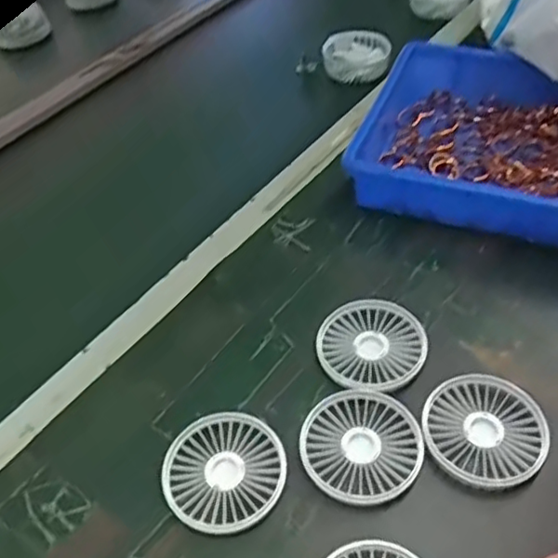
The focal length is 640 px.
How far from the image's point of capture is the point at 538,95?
72.2cm

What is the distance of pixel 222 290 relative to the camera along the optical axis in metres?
0.587

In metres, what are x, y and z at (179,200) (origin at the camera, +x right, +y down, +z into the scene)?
(-0.156, -0.123, 1.001)

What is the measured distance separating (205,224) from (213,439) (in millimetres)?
557

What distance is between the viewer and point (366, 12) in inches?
43.82

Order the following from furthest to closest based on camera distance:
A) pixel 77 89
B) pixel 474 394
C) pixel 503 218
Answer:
1. pixel 77 89
2. pixel 503 218
3. pixel 474 394

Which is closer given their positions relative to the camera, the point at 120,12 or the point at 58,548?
the point at 58,548

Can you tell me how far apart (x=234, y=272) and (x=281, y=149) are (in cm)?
37.7

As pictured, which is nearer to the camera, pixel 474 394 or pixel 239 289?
pixel 474 394

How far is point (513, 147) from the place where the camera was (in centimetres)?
68.0

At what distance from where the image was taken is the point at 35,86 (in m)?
1.058

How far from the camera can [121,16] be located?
1.143 metres

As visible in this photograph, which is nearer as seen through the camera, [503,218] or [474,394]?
[474,394]

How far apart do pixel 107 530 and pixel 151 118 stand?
677 millimetres

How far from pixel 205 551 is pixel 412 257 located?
12.57 inches

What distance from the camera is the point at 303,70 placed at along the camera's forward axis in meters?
0.892

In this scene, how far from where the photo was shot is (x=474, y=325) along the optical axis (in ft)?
1.802

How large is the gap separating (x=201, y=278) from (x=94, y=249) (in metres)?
0.444

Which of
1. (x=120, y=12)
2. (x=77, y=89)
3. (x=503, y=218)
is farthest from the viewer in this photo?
(x=120, y=12)

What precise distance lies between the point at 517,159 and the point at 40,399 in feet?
1.693

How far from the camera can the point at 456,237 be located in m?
0.605

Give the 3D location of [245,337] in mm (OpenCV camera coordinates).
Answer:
(-30, 51, 561)

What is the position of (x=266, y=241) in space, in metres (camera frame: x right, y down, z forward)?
(-0.012, -0.037, 0.629)
